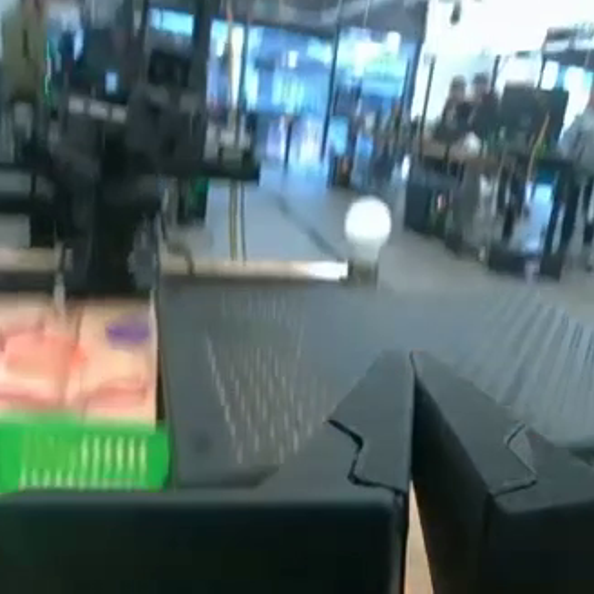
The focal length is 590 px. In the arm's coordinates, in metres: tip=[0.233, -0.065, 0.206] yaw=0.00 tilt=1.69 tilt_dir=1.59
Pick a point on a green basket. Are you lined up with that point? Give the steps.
Green basket: pixel (29, 451)
Spot straight below the gripper: below the image
Error right in the image ≈ -0.190 m
Error up in the image ≈ 0.217 m
Image right, in the arm's axes = (cos(yaw), sin(yaw)) = (cos(0.00), sin(0.00)) = (1.000, 0.000)
Image up, in the arm's axes = (-sin(yaw), cos(yaw)) = (0.000, 1.000)
Move = error right × image right + error up × image up = -0.190 × (1.000, 0.000) + 0.217 × (0.000, 1.000) = (-0.190, 0.217) m
Target = tip + move = (0.233, -0.065) + (-0.190, 0.217) = (0.043, 0.152) m
Length of the move = √((-0.190)² + 0.217²) = 0.288 m
Lined up (within 0.02 m)? 0.288 ≥ 0.02, so no
